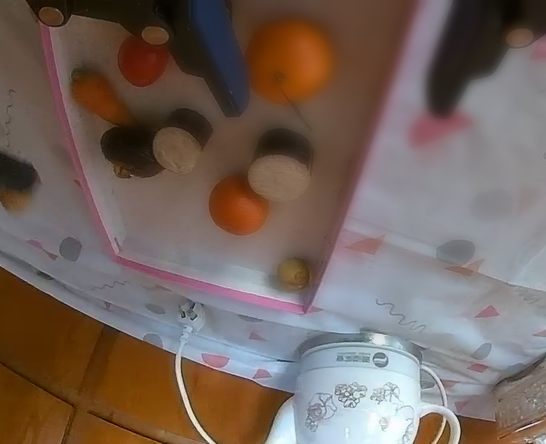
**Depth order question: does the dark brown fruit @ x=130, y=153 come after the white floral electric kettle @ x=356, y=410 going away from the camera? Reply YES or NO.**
NO

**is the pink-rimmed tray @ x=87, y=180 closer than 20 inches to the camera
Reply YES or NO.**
YES

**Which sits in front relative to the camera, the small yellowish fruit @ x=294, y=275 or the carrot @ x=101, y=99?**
The carrot is the nearer one.

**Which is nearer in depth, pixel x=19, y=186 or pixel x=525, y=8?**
Pixel x=525, y=8 is closest.

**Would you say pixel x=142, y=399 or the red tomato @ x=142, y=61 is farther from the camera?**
Pixel x=142, y=399.

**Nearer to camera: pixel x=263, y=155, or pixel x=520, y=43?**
Pixel x=520, y=43, I think.

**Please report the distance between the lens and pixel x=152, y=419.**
17.7 inches, roughly.

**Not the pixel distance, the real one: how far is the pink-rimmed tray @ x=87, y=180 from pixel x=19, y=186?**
About 2.7 inches, straight-line.

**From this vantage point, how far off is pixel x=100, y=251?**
I'd estimate 15.2 inches.

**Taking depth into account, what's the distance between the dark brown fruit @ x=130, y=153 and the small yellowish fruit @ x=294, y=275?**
My estimate is 5.9 inches.

